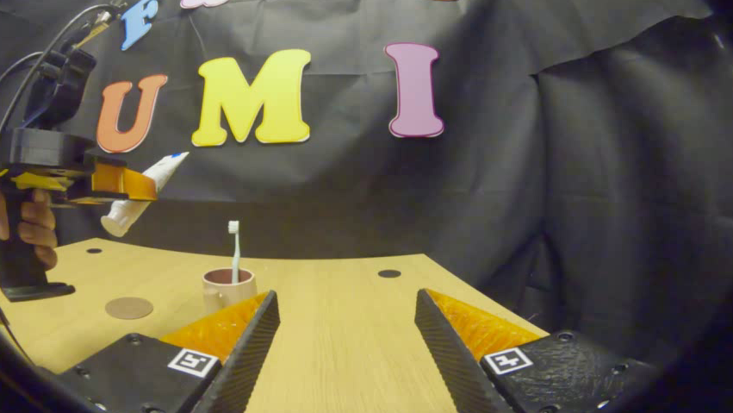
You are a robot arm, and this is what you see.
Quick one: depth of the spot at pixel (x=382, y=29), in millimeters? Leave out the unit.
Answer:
680
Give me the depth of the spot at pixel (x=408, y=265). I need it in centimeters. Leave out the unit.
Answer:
66.0
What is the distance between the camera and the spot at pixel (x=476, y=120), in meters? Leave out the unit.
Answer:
0.711
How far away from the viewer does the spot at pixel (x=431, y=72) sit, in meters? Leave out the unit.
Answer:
0.676
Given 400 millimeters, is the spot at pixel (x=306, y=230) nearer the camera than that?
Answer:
no
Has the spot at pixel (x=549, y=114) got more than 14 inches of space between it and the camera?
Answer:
yes
